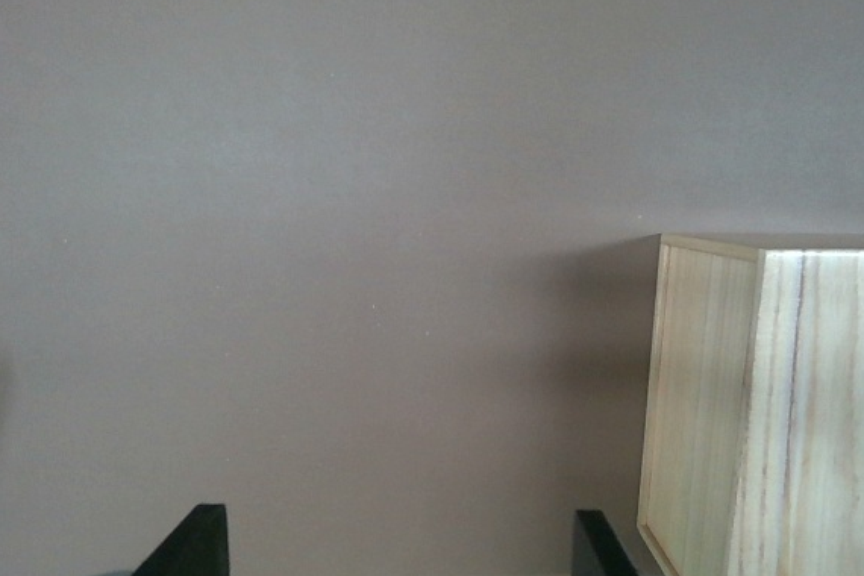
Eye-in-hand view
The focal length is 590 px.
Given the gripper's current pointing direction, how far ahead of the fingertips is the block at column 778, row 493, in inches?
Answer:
11.2
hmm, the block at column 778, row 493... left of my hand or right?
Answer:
right
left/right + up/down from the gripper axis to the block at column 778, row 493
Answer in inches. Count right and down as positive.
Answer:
[10.8, 3.8]
